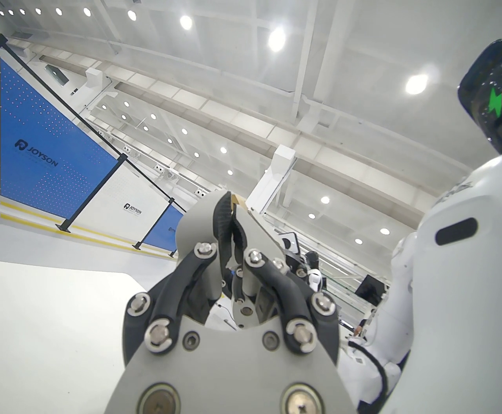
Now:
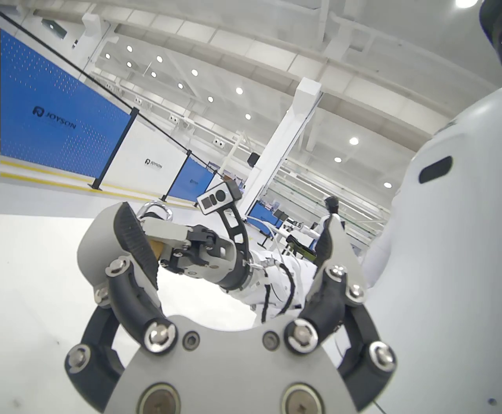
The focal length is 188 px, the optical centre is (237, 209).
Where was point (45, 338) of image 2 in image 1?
out of view
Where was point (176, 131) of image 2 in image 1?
[160, 180]
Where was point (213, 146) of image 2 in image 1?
[194, 196]
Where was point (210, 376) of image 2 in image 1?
on the gripper
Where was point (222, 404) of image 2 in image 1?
on the gripper
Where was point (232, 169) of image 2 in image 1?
hidden
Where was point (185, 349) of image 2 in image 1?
on the gripper
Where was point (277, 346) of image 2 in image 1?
on the gripper
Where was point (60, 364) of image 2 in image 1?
out of view
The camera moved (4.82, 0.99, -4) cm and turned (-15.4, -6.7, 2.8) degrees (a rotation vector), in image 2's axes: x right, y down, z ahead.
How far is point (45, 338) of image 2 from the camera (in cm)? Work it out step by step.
Same point in image 1: out of view, so can't triangulate
Depth by eye ≈ 23.0 cm
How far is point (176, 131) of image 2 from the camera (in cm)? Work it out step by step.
Same point in image 1: (160, 180)
Lens distortion: small
With the camera's turn undone = (160, 180) rotated by (15.4, 6.7, -2.8) degrees = (177, 131)
Disparity in x = 177 - 176 = 1 px, too small to triangulate
Depth by eye ≈ 709.9 cm
